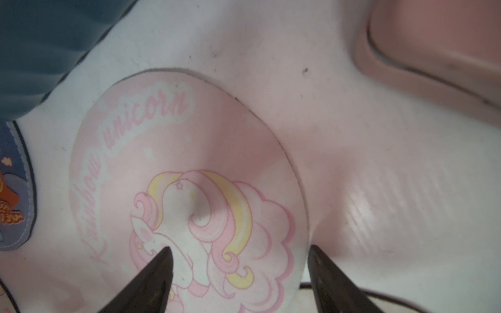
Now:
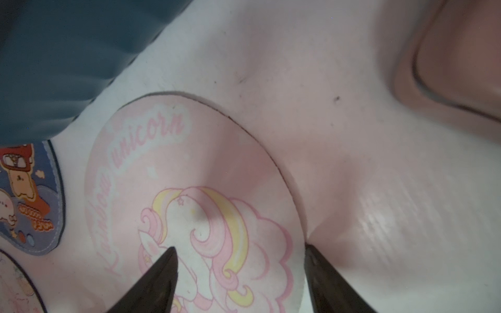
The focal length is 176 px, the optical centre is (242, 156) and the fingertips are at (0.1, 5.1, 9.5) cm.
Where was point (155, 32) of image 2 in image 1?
[127, 4]
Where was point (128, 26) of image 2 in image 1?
out of view
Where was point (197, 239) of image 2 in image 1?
[195, 224]
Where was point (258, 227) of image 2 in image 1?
[263, 208]
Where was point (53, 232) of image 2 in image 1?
[23, 224]
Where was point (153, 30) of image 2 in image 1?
[125, 0]
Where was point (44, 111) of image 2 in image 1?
[7, 85]
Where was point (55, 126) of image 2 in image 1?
[23, 103]
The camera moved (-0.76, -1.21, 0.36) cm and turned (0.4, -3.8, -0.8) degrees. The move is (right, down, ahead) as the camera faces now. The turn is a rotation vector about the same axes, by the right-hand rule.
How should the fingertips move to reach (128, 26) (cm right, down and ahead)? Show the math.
Match in image 1: out of view, so can't triangulate
Estimated depth ≈ 8.0 cm
Right of the camera ≈ -5.2 cm
Down from the camera ≈ -5.5 cm
Offset = (right, down, depth) − fingertips = (-5.2, -5.5, 8.0) − (0.1, 5.1, 9.5) = (-5.3, -10.6, -1.5) cm
Would closing now pinch that exact spot? no
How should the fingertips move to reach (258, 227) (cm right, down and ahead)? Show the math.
Match in image 1: (263, 208)
Lens distortion: small, but non-square pixels can throw off triangulation
Estimated depth ≈ 10.1 cm
Right of the camera ≈ 1.0 cm
Down from the camera ≈ 3.8 cm
Offset = (right, down, depth) − fingertips = (1.0, 3.8, 10.1) − (0.1, 5.1, 9.5) = (0.9, -1.3, 0.6) cm
Would closing now pinch that exact spot? maybe
